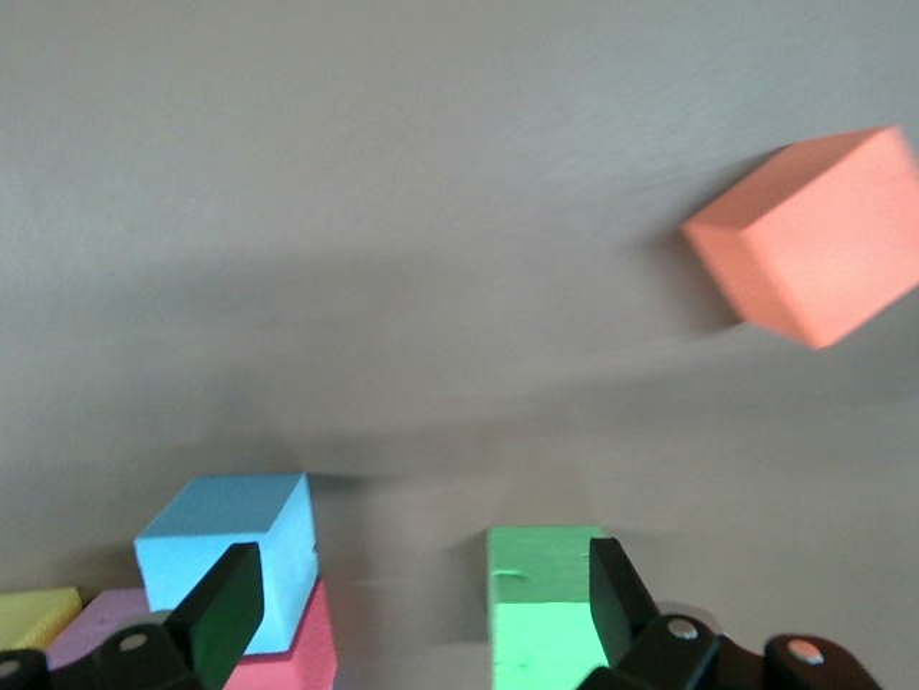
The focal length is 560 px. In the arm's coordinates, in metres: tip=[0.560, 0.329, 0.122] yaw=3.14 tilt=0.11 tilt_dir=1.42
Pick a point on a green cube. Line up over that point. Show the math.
Green cube: at (547, 647)
Where the gripper would land: (443, 411)
Gap right in the image ≈ 0.046 m
Gap up in the image ≈ -0.091 m
Image right, in the arm's axes = (cos(yaw), sin(yaw)) = (cos(3.14), sin(3.14)) = (-1.000, 0.002)
Image up, in the arm's axes = (-sin(yaw), cos(yaw)) = (-0.002, -1.000)
Move = gap right × image right + gap up × image up = 0.046 × (-1.000, 0.002) + (-0.091) × (-0.002, -1.000) = (-0.046, 0.091) m
Target = tip + move = (0.560, 0.329) + (-0.046, 0.091) = (0.514, 0.420) m
Distance to move = √((-0.046)² + 0.091²) = 0.102 m
Lined up already (within 0.02 m)? 0.102 ≥ 0.02, so no
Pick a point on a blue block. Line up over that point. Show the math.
Blue block: at (218, 511)
Where the gripper would land: (443, 411)
Gap right in the image ≈ -0.102 m
Gap up in the image ≈ -0.033 m
Image right, in the arm's axes = (cos(yaw), sin(yaw)) = (cos(3.14), sin(3.14)) = (-1.000, 0.002)
Image up, in the arm's axes = (-sin(yaw), cos(yaw)) = (-0.002, -1.000)
Move = gap right × image right + gap up × image up = -0.102 × (-1.000, 0.002) + (-0.033) × (-0.002, -1.000) = (0.102, 0.033) m
Target = tip + move = (0.560, 0.329) + (0.102, 0.033) = (0.662, 0.362) m
Distance to move = √(0.102² + 0.033²) = 0.107 m
Lined up already (within 0.02 m)? 0.107 ≥ 0.02, so no
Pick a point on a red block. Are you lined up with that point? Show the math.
Red block: at (308, 667)
Where the gripper would land: (443, 411)
Gap right in the image ≈ -0.069 m
Gap up in the image ≈ -0.119 m
Image right, in the arm's axes = (cos(yaw), sin(yaw)) = (cos(3.14), sin(3.14)) = (-1.000, 0.002)
Image up, in the arm's axes = (-sin(yaw), cos(yaw)) = (-0.002, -1.000)
Move = gap right × image right + gap up × image up = -0.069 × (-1.000, 0.002) + (-0.119) × (-0.002, -1.000) = (0.069, 0.119) m
Target = tip + move = (0.560, 0.329) + (0.069, 0.119) = (0.629, 0.448) m
Distance to move = √(0.069² + 0.119²) = 0.138 m
Lined up (within 0.02 m)? 0.138 ≥ 0.02, so no
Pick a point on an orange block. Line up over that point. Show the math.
Orange block: at (809, 245)
Where the gripper would land: (443, 411)
Gap right in the image ≈ 0.143 m
Gap up in the image ≈ 0.084 m
Image right, in the arm's axes = (cos(yaw), sin(yaw)) = (cos(3.14), sin(3.14)) = (-1.000, 0.002)
Image up, in the arm's axes = (-sin(yaw), cos(yaw)) = (-0.002, -1.000)
Move = gap right × image right + gap up × image up = 0.143 × (-1.000, 0.002) + 0.084 × (-0.002, -1.000) = (-0.143, -0.084) m
Target = tip + move = (0.560, 0.329) + (-0.143, -0.084) = (0.417, 0.245) m
Distance to move = √((-0.143)² + (-0.084)²) = 0.166 m
Lined up already (within 0.02 m)? 0.166 ≥ 0.02, so no
